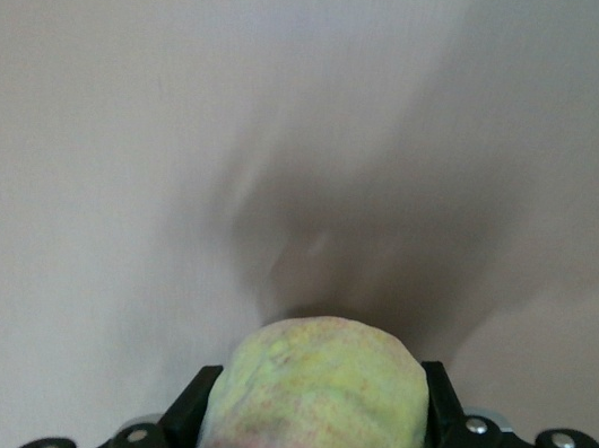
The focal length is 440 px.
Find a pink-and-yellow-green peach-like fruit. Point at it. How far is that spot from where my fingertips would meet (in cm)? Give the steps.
Where the fingertips would meet: pixel (321, 378), depth: about 16.4 cm
Pink-and-yellow-green peach-like fruit: pixel (319, 403), depth: about 10.6 cm
Forward = object depth - fingertip depth = 10.6 - 16.4 = -5.8 cm
Right of the fingertips: about 0.3 cm
Down from the fingertips: about -1.5 cm
Distance = sqrt(forward^2 + right^2 + down^2) = sqrt((-5.8)^2 + 0.3^2 + (-1.5)^2) = 6.0 cm
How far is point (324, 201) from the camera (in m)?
0.163
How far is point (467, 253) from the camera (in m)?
0.166
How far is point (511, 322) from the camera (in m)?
0.175
